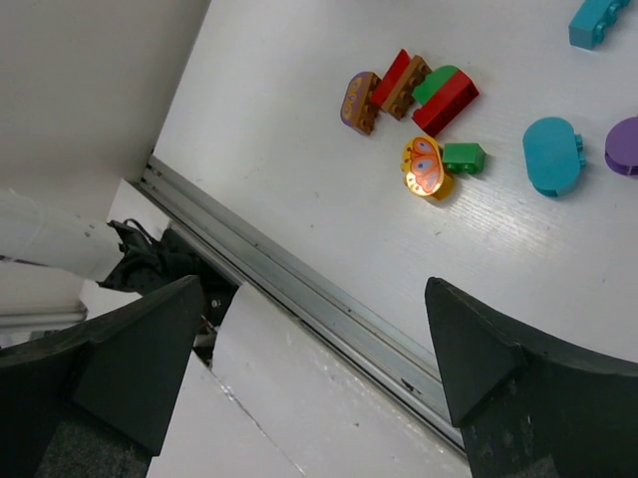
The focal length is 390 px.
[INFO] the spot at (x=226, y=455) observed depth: 533 mm
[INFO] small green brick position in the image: (x=464, y=156)
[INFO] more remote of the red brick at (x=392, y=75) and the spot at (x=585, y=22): The red brick at (x=392, y=75)
